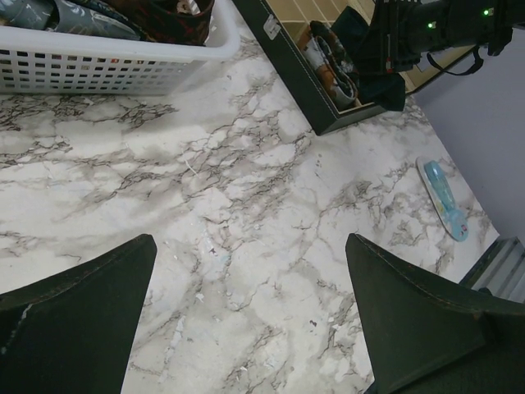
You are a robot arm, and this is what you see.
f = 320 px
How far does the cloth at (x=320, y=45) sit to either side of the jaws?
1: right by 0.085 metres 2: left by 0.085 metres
1
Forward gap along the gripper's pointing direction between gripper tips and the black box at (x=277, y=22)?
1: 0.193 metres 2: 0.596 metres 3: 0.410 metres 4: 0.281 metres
3
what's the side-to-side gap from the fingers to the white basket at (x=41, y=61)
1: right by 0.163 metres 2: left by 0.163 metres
2
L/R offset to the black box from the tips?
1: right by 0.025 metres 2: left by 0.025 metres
1
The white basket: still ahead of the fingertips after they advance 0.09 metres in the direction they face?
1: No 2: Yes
2
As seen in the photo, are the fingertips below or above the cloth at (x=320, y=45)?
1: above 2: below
2
